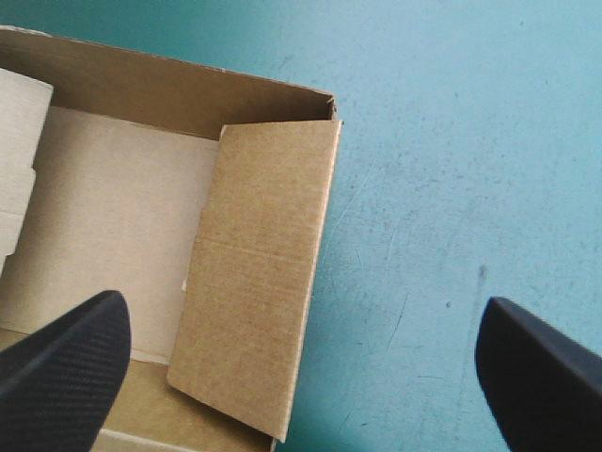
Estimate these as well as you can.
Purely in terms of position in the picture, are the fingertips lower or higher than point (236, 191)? Lower.
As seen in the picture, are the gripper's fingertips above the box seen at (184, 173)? No.
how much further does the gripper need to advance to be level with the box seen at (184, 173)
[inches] 10.1 inches.
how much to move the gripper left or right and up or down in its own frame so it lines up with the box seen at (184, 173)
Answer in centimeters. Left: 9.5 centimeters, down: 3.7 centimeters.
